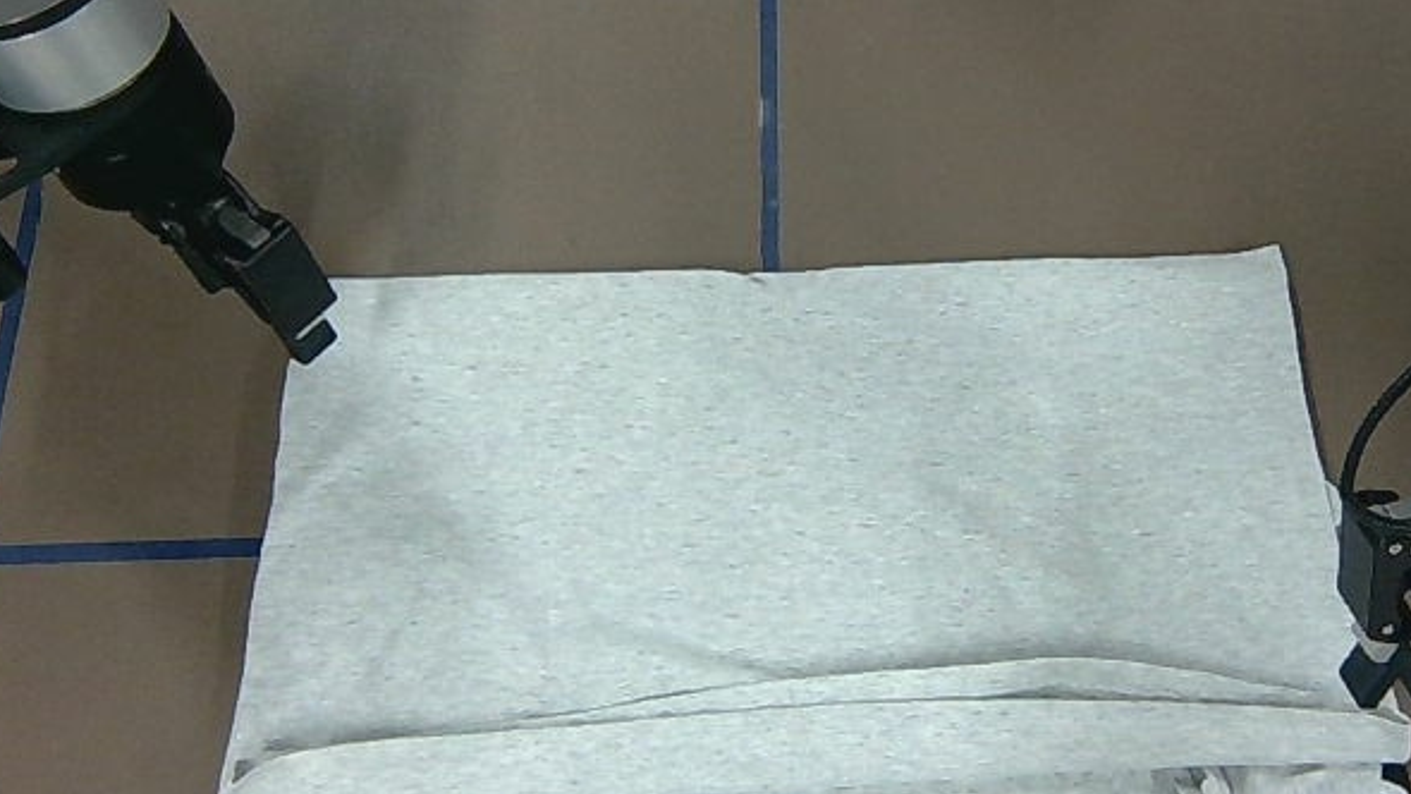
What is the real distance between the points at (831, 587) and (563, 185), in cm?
27.3
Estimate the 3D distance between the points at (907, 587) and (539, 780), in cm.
19.7
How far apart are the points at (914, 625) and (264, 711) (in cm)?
30.9
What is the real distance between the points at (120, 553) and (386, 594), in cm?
14.0
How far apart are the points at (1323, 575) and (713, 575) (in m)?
0.305
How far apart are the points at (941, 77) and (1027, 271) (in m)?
0.143
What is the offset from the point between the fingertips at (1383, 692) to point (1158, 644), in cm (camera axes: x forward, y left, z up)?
11.8, 7.4, -0.4
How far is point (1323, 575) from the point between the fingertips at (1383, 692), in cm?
14.2
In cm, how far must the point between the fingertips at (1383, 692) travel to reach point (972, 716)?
19.0
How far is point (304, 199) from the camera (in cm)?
90.0
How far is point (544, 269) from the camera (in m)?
0.885
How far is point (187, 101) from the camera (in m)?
0.667
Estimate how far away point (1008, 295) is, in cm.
87.9
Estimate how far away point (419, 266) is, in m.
0.884
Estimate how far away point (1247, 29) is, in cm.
97.4
